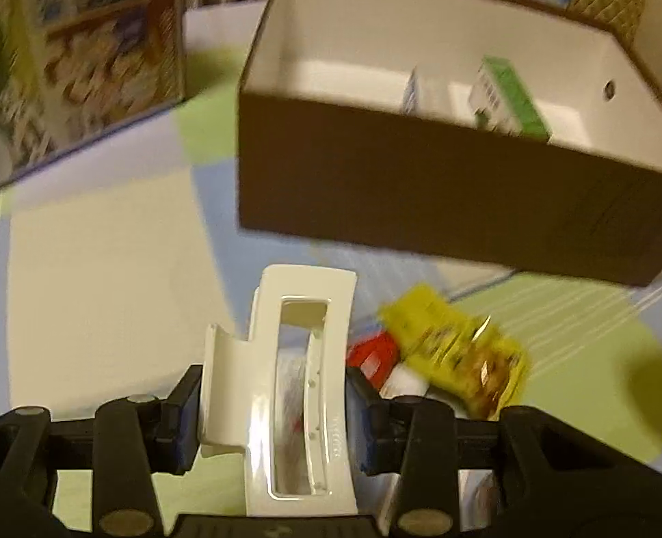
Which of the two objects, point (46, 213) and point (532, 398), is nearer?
point (532, 398)

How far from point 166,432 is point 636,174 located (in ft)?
1.006

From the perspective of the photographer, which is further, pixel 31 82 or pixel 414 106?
pixel 414 106

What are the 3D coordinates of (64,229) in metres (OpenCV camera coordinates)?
(-0.192, -0.028, 0.332)

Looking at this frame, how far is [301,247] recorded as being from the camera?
353 mm

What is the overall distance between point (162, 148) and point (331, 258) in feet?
0.562

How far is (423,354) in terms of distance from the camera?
29.5 centimetres

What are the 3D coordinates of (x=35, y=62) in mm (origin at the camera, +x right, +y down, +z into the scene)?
(-206, -147, 294)

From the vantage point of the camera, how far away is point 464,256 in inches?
14.14

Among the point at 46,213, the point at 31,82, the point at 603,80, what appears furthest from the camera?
the point at 603,80

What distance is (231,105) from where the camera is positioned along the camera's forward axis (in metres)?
0.440

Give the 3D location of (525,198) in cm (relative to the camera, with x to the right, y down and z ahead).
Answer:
(12.5, -4.4, 30.6)

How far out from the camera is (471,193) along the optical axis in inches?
12.08

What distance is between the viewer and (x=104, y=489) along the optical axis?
0.216ft

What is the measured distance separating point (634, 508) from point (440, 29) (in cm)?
48.7

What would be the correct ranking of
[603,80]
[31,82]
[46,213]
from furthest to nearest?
[603,80] > [46,213] > [31,82]

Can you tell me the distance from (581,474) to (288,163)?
0.258 meters

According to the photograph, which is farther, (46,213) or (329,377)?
(46,213)

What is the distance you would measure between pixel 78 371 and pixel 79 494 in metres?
0.077

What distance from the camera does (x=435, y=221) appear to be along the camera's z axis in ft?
1.084

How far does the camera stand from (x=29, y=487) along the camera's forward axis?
2.60 inches

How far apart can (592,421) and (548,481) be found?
0.919 feet

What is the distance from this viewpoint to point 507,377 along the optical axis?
300mm
